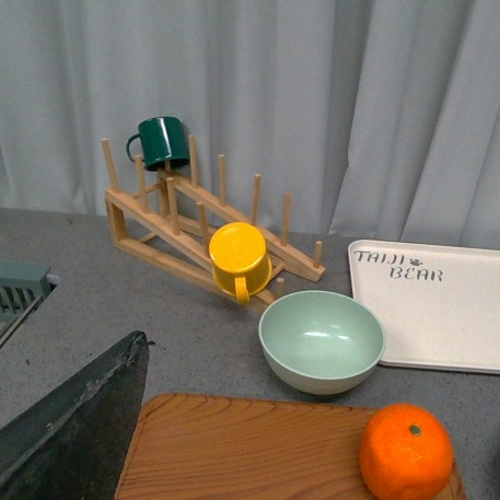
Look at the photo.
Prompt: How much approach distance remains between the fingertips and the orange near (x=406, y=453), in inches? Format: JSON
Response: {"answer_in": 5.4}

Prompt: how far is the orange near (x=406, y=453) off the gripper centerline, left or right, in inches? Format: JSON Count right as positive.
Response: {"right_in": 3.2}

